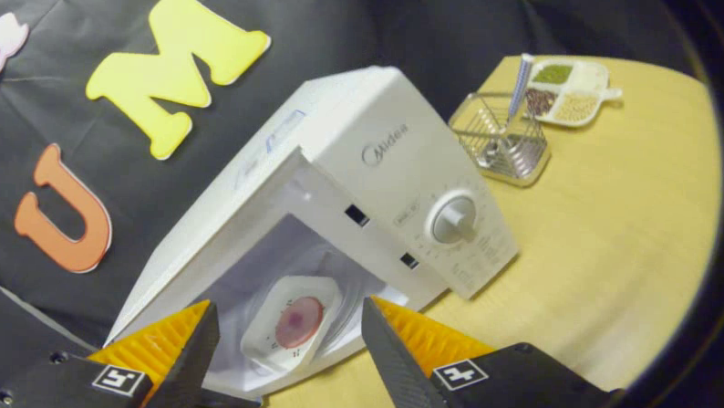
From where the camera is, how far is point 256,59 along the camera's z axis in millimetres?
508

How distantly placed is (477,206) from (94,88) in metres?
0.74

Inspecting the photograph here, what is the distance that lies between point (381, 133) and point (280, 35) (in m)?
0.51

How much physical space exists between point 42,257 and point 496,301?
3.388 ft

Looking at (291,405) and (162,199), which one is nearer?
(291,405)

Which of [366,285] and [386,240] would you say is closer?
[386,240]

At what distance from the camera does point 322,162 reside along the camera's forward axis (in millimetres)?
170

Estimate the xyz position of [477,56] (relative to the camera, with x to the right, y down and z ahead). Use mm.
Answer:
(319, -398, 614)

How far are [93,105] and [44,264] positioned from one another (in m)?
0.56

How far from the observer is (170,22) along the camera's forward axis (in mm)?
423

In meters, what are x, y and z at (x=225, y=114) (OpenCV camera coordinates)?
(-0.270, -0.209, 0.527)

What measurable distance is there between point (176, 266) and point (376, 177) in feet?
0.57

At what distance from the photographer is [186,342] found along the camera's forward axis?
0.09 meters

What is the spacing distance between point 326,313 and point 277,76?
0.50m

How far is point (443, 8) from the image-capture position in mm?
550

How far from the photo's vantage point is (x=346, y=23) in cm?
51.8

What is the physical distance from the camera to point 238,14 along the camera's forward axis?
461mm

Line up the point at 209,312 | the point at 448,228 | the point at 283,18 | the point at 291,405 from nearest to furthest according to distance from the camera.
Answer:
1. the point at 209,312
2. the point at 448,228
3. the point at 291,405
4. the point at 283,18

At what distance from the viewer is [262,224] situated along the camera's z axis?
198 mm

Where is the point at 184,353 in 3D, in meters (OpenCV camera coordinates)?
(-0.060, 0.066, 0.082)

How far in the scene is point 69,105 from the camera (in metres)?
0.38

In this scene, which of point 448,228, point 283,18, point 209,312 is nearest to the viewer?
point 209,312

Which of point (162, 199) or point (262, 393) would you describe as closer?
point (262, 393)
